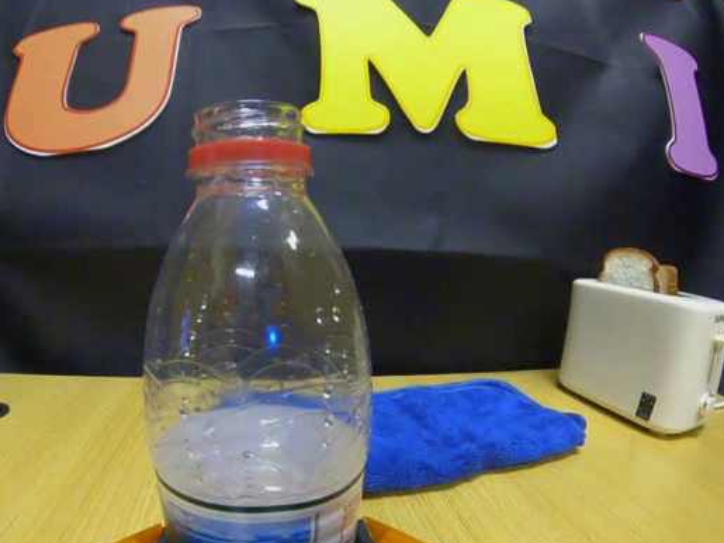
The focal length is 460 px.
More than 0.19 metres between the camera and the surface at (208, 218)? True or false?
false
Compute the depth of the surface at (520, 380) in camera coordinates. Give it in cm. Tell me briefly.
From the lens, the surface at (520, 380) is about 52 centimetres away.
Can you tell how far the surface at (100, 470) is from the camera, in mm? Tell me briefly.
The camera sees the surface at (100, 470) at a depth of 239 millimetres.
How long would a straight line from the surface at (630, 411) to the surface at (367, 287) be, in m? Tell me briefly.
Measured point to point, the surface at (630, 411) and the surface at (367, 287) are 0.32 metres apart.
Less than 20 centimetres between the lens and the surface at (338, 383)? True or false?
true
